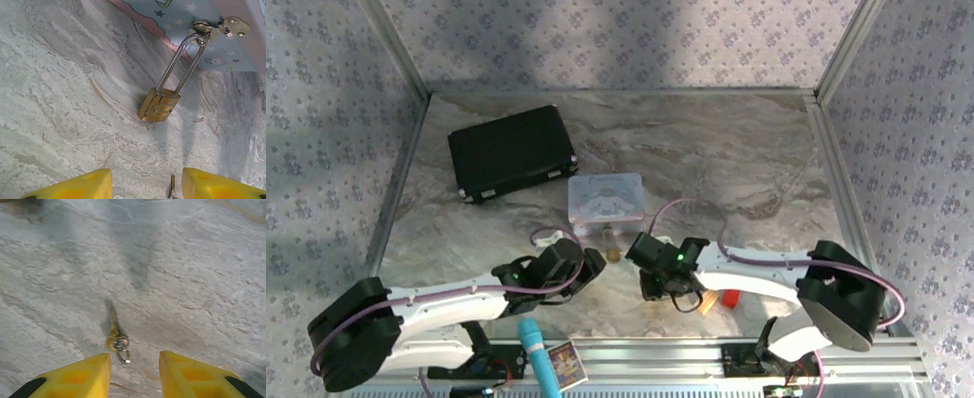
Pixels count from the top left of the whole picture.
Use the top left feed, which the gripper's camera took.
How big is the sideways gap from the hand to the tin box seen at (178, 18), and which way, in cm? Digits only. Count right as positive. 2.0
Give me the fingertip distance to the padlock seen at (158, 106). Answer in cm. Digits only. 6.0
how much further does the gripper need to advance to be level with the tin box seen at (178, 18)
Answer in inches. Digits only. 2.4
